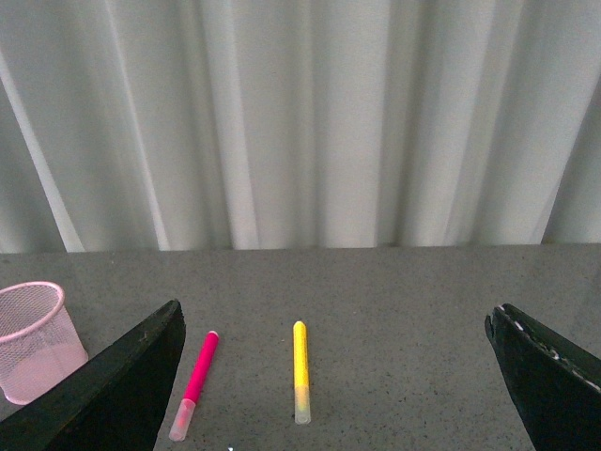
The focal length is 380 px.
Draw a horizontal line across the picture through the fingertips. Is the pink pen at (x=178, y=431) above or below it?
Below.
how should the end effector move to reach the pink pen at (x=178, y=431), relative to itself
4.9 inches left, 10.7 inches down, 5.2 inches forward.
